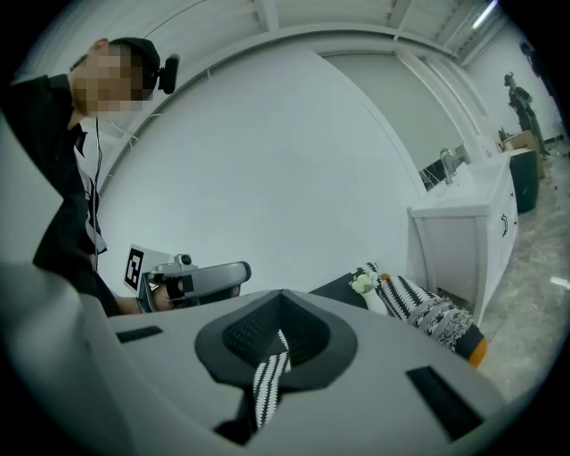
Say the depth of the point at [385, 195].
=> approximately 67.8 centimetres
Please determine how far apart the point at [219, 215] and the point at [346, 273] are.
=> approximately 84.0 centimetres
How far is the point at [346, 273] from where the picture was taken?
=> approximately 72.1 centimetres
